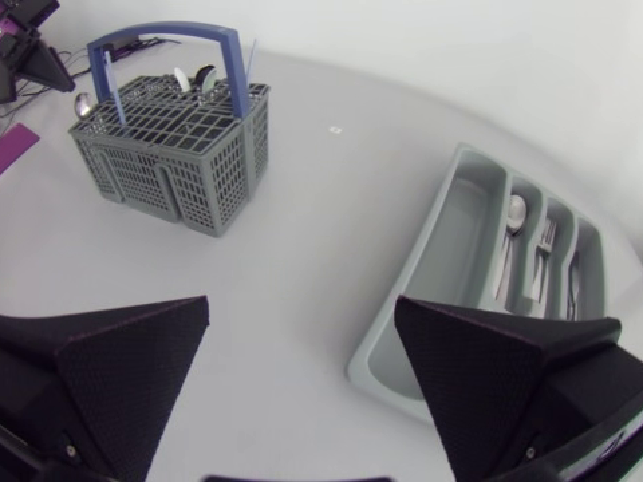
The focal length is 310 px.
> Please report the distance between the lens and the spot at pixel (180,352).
3.1 in
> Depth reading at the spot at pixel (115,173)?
11.5 in
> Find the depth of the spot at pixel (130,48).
28.8 in
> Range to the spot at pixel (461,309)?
2.9 in
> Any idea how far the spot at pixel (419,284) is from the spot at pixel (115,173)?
14.5 in
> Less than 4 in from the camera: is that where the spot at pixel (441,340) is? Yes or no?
yes
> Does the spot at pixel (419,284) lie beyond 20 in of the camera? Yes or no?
no
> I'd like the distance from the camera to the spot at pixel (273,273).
12.2 in
